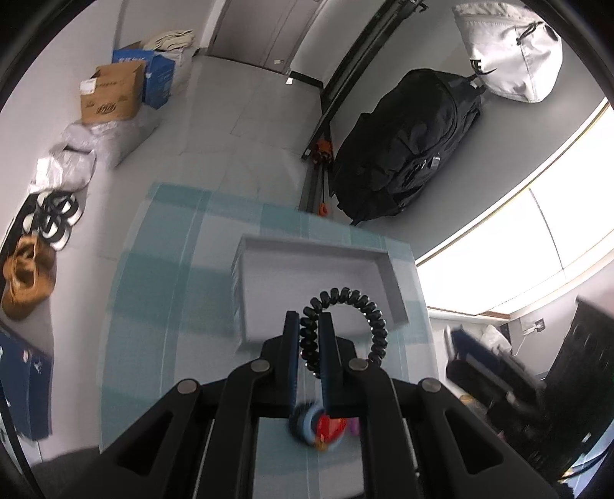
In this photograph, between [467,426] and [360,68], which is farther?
[360,68]

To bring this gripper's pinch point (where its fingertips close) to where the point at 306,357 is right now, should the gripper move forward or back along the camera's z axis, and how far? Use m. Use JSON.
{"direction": "back", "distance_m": 0.018}

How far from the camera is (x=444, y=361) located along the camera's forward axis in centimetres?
93.6

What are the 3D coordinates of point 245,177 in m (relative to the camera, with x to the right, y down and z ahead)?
(-0.249, -0.345, 0.903)

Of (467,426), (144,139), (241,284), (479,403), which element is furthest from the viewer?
(144,139)

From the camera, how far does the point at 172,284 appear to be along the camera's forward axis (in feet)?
0.702

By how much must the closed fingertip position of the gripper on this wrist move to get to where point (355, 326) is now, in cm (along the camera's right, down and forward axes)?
(5.2, 3.4, 11.0)

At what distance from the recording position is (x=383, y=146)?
44.6cm

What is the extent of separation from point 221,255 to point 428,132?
427 millimetres

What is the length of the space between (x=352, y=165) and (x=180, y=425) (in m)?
0.600

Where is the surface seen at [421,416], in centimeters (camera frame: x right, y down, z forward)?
(3.6, 4.8, 5.6)

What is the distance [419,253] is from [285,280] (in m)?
0.376

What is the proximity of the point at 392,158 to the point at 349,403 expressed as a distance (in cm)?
49.6

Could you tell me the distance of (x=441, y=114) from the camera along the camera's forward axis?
330 mm

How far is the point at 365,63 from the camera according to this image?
66.5 cm

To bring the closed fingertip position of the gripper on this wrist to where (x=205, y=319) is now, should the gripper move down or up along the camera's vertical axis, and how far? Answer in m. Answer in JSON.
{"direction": "down", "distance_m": 0.022}

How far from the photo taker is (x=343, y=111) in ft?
3.621

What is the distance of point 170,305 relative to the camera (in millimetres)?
204

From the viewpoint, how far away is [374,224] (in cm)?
69.9

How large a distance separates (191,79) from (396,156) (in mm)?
1623

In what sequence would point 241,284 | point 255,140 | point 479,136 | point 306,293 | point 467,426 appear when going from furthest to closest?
point 255,140
point 479,136
point 306,293
point 241,284
point 467,426

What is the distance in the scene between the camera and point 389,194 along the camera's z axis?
502 millimetres

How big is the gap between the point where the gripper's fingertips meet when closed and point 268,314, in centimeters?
12.3

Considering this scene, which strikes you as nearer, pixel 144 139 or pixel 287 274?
pixel 287 274

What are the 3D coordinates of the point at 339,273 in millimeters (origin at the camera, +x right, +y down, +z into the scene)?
(42, 14, 305)

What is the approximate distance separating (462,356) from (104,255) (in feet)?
2.700

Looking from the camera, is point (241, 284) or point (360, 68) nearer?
point (241, 284)
